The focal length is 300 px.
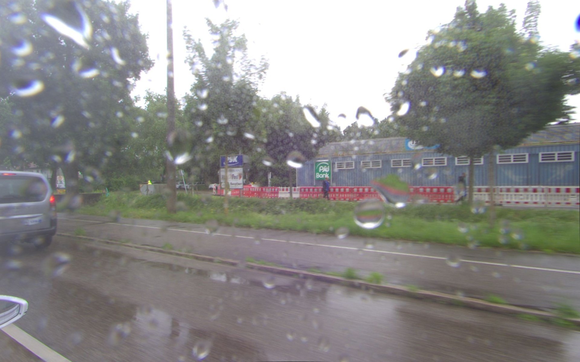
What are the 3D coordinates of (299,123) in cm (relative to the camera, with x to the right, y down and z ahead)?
(56, -372, 1827)

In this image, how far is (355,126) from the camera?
7818 cm

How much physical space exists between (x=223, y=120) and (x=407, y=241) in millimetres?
7269

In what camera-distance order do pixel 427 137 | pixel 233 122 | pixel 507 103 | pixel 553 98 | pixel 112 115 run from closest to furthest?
pixel 553 98 → pixel 507 103 → pixel 427 137 → pixel 233 122 → pixel 112 115

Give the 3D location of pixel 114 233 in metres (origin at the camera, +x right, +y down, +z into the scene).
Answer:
(-5.31, 1.38, 8.95)

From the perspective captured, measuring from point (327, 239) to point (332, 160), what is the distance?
26.3 meters

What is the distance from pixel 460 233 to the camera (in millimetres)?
7645

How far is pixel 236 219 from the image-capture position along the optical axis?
35.1 ft

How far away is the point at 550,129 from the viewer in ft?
21.5

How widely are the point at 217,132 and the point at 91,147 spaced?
9529mm

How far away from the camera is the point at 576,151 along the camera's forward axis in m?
23.4

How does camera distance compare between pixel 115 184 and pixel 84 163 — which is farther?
pixel 115 184

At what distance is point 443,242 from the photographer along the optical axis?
7.09 meters

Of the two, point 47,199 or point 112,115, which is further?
point 112,115

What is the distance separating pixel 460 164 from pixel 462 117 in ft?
78.7

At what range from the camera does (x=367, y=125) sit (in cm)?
7667

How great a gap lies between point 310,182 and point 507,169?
62.7ft

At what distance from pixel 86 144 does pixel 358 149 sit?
87.0 feet

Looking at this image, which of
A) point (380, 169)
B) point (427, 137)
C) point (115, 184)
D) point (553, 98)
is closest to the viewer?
point (553, 98)

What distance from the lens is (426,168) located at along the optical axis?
28849mm

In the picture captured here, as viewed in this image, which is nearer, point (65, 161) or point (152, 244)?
point (152, 244)

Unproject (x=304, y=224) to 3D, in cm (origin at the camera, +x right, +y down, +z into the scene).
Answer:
(42, 114, 913)

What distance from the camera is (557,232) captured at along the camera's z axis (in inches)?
282
